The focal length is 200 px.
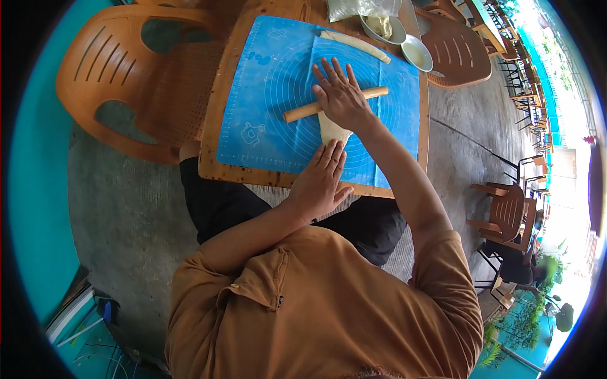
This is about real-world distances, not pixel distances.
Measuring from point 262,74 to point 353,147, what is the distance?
0.262 meters

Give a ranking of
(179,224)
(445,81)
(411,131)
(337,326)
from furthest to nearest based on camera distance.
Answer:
(179,224) > (445,81) > (411,131) > (337,326)

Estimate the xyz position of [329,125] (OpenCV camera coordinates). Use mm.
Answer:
(46, -136, 403)

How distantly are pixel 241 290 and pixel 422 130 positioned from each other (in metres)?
0.585

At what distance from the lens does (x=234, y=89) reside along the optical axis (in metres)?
0.354

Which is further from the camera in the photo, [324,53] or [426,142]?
[426,142]

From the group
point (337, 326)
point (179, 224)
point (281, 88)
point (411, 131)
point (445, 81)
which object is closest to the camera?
point (337, 326)

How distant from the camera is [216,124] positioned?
0.353 m

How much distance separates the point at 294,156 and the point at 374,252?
34.2cm

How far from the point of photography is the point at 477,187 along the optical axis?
142.3cm

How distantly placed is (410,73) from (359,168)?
1.184 ft

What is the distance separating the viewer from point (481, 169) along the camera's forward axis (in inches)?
55.19

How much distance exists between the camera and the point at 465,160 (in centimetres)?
132.3

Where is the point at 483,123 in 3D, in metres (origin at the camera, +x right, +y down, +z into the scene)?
(1.947, -0.725, 1.391)

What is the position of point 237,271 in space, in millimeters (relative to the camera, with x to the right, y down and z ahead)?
(-126, 147, 310)

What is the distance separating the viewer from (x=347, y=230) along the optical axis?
56.3cm

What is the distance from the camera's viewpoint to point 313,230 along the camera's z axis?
1.349 feet

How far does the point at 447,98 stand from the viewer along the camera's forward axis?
123.7 cm

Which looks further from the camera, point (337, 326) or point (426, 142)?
point (426, 142)

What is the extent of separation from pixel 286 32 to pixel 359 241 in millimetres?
591

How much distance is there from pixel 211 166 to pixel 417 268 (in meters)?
0.431

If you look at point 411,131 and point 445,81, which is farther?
point 445,81

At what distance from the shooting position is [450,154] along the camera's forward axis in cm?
127.1
